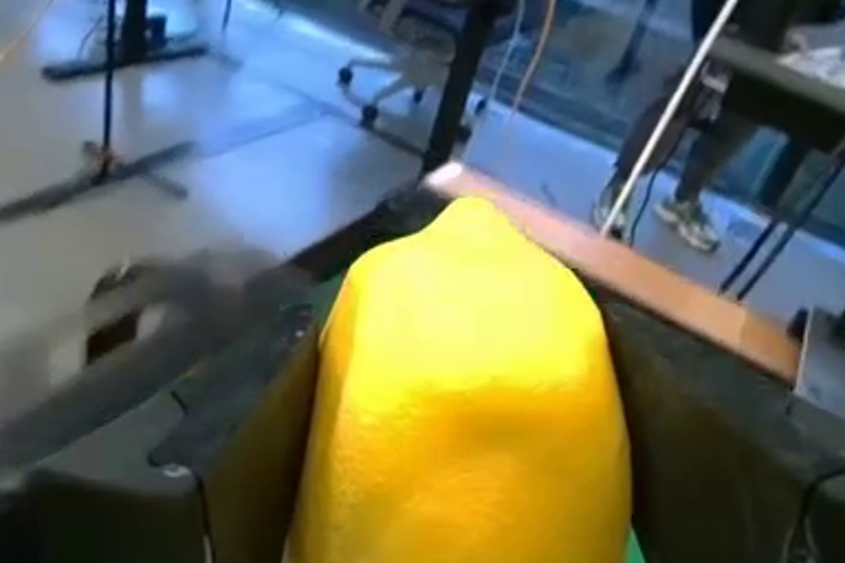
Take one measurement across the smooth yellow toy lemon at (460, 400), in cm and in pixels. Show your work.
Real span ≈ 3.8 cm
Opposite edges: (313, 400), (619, 400)
Apparent span = 619 - 313 = 306 px
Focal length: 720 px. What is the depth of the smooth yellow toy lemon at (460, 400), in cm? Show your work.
Depth = focal length × real span / apparent span = 720 × 3.8 / 306 = 8.9 cm
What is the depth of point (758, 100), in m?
0.71
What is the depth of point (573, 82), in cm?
319.2
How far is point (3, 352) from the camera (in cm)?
24.1
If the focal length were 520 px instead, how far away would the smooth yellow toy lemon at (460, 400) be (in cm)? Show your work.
Depth = focal length × real span / apparent span = 520 × 3.8 / 306 = 6.5 cm
